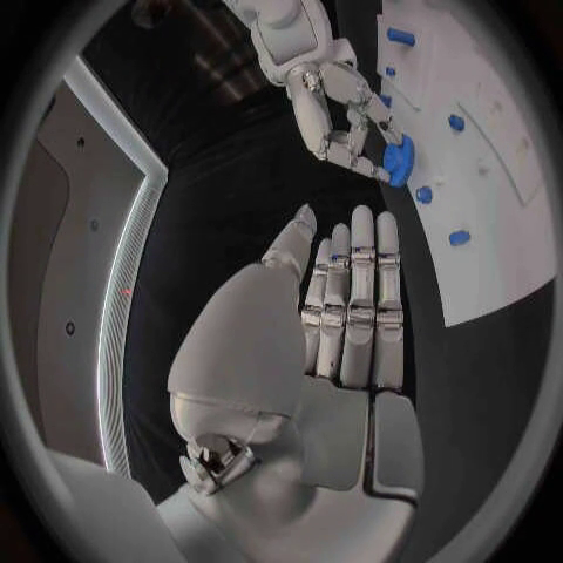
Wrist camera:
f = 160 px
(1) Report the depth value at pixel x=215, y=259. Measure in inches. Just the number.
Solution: 30.8
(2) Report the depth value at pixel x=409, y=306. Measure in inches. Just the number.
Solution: 10.1
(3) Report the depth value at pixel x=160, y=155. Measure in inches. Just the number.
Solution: 48.8
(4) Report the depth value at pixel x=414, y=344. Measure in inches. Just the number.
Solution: 9.6
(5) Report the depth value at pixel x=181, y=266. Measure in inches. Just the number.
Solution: 33.3
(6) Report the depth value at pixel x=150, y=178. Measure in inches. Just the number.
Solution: 45.6
